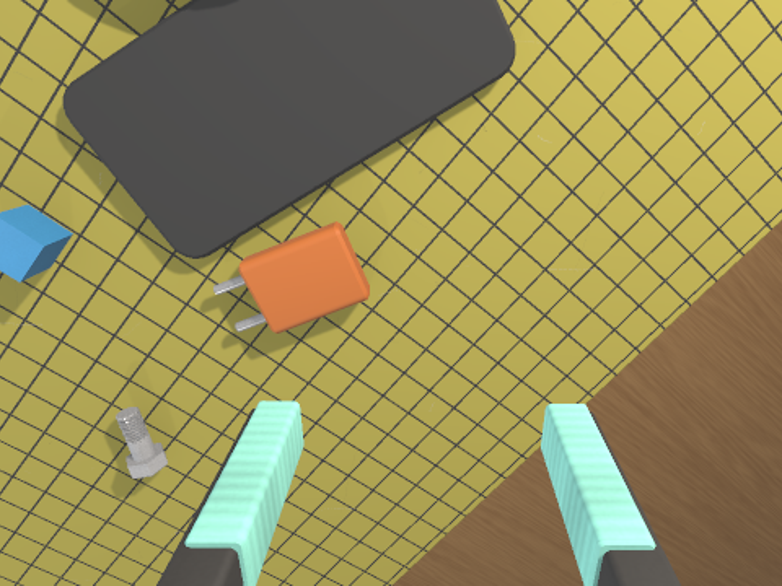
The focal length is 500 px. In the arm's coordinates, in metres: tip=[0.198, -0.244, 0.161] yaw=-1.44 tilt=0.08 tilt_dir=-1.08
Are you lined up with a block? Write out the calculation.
Block: at (21, 243)
Going straight down, the gripper lands at: (404, 265)
Error right in the picture ≈ -0.146 m
Error up in the picture ≈ 0.017 m
Picture right, in the arm's axes = (cos(yaw), sin(yaw)) = (cos(-1.44), sin(-1.44)) = (0.130, -0.991)
Picture up, in the arm's axes = (-sin(yaw), cos(yaw)) = (0.991, 0.130)
Move = error right × picture right + error up × picture up = -0.146 × (0.130, -0.991) + 0.017 × (0.991, 0.130) = (-0.002, 0.147) m
New position = tip + move = (0.198, -0.244) + (-0.002, 0.147) = (0.196, -0.097) m
Length of the move = √((-0.002)² + 0.147²) = 0.147 m
Lined up (within 0.02 m)? 0.147 ≥ 0.02, so no
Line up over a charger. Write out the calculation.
Charger: at (302, 279)
Going straight down, the gripper lands at: (404, 265)
Error right in the picture ≈ -0.043 m
Error up in the picture ≈ 0.000 m
Picture right, in the arm's axes = (cos(yaw), sin(yaw)) = (cos(-1.44), sin(-1.44)) = (0.130, -0.991)
Picture up, in the arm's axes = (-sin(yaw), cos(yaw)) = (0.991, 0.130)
Move = error right × picture right + error up × picture up = -0.043 × (0.130, -0.991) + 0.000 × (0.991, 0.130) = (-0.006, 0.043) m
New position = tip + move = (0.198, -0.244) + (-0.006, 0.043) = (0.192, -0.201) m
Length of the move = √((-0.006)² + 0.043²) = 0.043 m
Lined up before the move (within 0.02 m)? 0.043 ≥ 0.02, so no
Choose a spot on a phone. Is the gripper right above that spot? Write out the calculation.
Phone: at (274, 101)
Going straight down, the gripper lands at: (404, 265)
Error right in the picture ≈ -0.049 m
Error up in the picture ≈ 0.069 m
Picture right, in the arm's axes = (cos(yaw), sin(yaw)) = (cos(-1.44), sin(-1.44)) = (0.130, -0.991)
Picture up, in the arm's axes = (-sin(yaw), cos(yaw)) = (0.991, 0.130)
Move = error right × picture right + error up × picture up = -0.049 × (0.130, -0.991) + 0.069 × (0.991, 0.130) = (0.062, 0.058) m
New position = tip + move = (0.198, -0.244) + (0.062, 0.058) = (0.260, -0.186) m
Length of the move = √(0.062² + 0.058²) = 0.085 m
Lined up (within 0.02 m)? 0.085 ≥ 0.02, so no
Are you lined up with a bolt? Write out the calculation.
Bolt: at (140, 445)
Going straight down, the gripper lands at: (404, 265)
Error right in the picture ≈ -0.125 m
Error up in the picture ≈ -0.082 m
Picture right, in the arm's axes = (cos(yaw), sin(yaw)) = (cos(-1.44), sin(-1.44)) = (0.130, -0.991)
Picture up, in the arm's axes = (-sin(yaw), cos(yaw)) = (0.991, 0.130)
Move = error right × picture right + error up × picture up = -0.125 × (0.130, -0.991) + (-0.082) × (0.991, 0.130) = (-0.098, 0.113) m
New position = tip + move = (0.198, -0.244) + (-0.098, 0.113) = (0.100, -0.131) m
Length of the move = √((-0.098)² + 0.113²) = 0.150 m
Lined up (within 0.02 m)? 0.150 ≥ 0.02, so no
